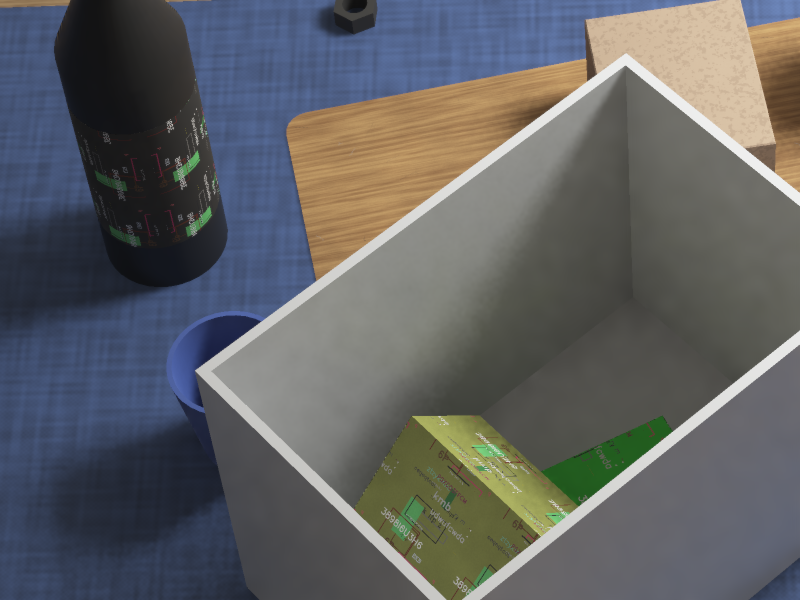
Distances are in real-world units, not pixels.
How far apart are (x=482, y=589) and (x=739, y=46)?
50.5 centimetres

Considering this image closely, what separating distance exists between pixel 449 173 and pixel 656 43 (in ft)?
0.500

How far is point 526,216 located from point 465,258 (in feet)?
0.146

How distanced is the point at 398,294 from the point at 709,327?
0.728 ft

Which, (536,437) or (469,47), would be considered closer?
(536,437)

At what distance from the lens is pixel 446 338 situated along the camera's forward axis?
67.53 inches

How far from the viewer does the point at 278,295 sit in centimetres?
186.6

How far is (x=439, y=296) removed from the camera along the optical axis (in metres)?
1.681

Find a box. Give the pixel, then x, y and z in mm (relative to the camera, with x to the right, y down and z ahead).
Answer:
[459, 501], at (32, 109, 1659)

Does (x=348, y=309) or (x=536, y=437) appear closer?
(x=348, y=309)

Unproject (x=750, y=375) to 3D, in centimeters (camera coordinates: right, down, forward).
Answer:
(17.5, 3.8, 154.1)

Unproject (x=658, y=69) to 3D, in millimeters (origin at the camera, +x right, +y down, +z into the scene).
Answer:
(156, -139, 1855)

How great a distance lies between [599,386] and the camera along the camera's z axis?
180.4 cm

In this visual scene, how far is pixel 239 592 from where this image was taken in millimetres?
1748

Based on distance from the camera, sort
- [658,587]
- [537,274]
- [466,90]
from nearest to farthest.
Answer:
[658,587] < [537,274] < [466,90]

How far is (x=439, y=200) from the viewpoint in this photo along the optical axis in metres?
1.620

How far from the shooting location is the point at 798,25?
1954 millimetres

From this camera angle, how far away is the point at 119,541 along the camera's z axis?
5.820 ft
